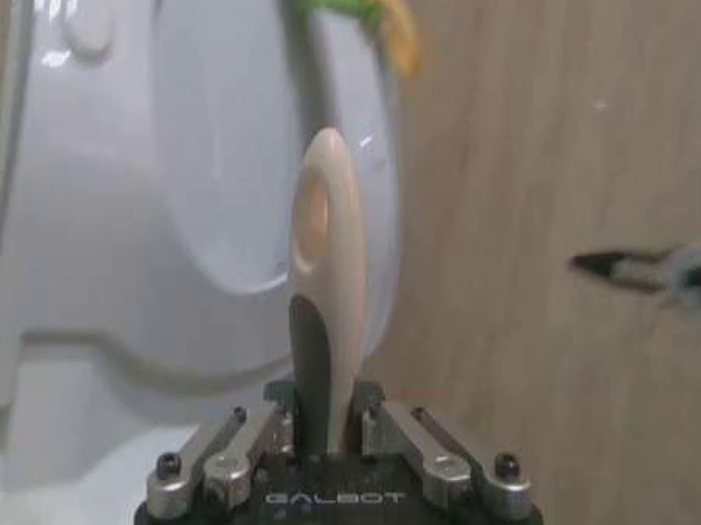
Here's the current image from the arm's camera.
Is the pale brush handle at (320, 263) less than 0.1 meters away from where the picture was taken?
nope
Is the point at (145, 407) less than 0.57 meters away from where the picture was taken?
yep
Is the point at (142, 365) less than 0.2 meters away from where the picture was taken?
nope
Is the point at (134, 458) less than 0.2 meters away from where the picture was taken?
nope
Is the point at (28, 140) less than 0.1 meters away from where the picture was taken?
nope
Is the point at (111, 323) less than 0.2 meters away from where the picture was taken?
nope
